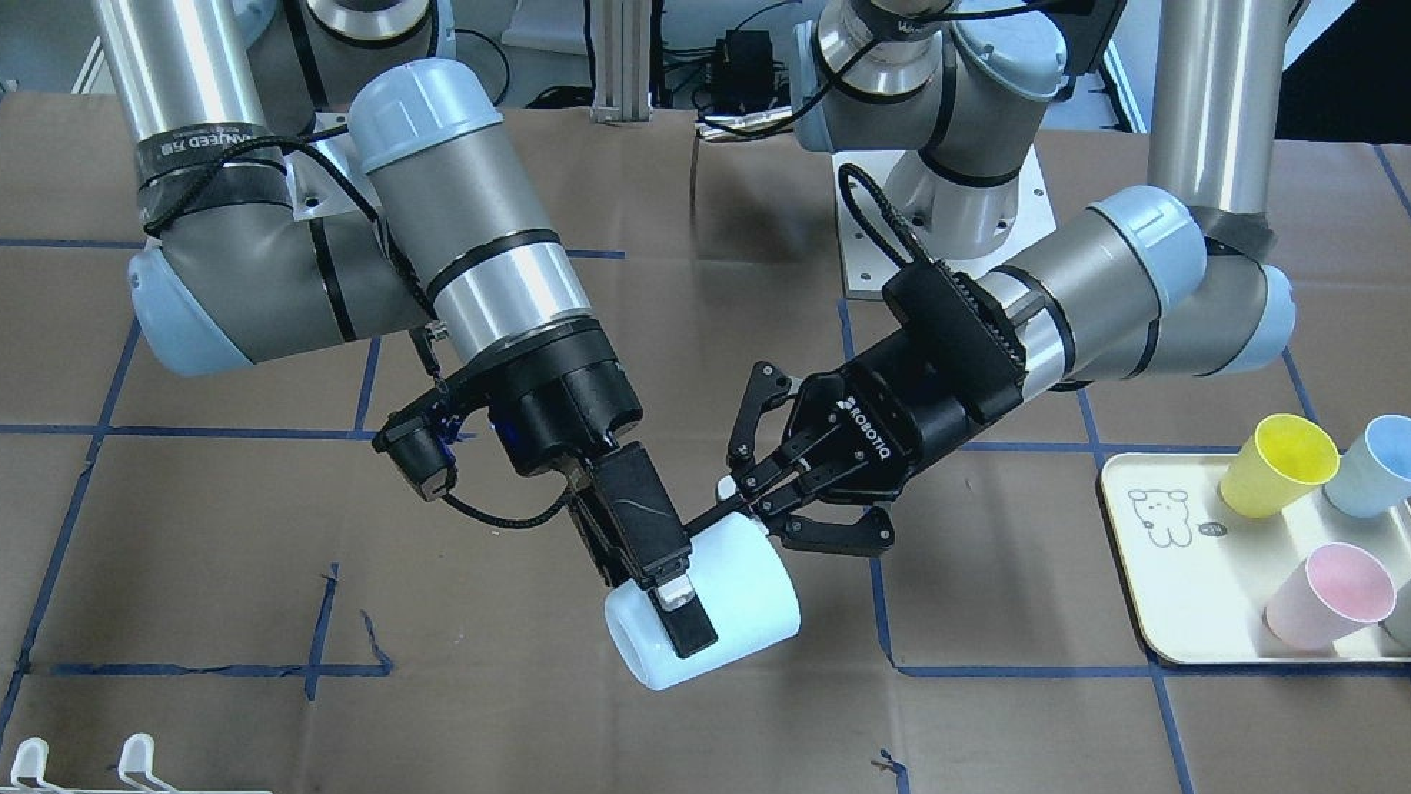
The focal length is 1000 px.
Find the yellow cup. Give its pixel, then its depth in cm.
(1284, 459), 93.5 cm
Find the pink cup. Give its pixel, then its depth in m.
(1341, 590), 0.879 m
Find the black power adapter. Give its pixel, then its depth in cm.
(749, 75), 221.0 cm
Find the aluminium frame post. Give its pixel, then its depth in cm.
(622, 29), 109.3 cm
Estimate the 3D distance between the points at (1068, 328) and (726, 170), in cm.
68.5
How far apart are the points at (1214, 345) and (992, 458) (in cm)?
33.1
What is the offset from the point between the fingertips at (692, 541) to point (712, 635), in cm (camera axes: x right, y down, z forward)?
1.0, 4.6, -5.2
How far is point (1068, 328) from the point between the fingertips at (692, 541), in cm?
23.6
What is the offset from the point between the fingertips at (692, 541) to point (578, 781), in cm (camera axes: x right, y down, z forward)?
-9.2, 19.9, 25.7
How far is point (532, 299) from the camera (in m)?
0.496
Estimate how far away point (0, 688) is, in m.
0.821
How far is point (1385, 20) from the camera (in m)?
2.205
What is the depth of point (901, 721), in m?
0.838
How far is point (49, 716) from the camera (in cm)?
80.7
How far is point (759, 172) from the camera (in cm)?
113.8
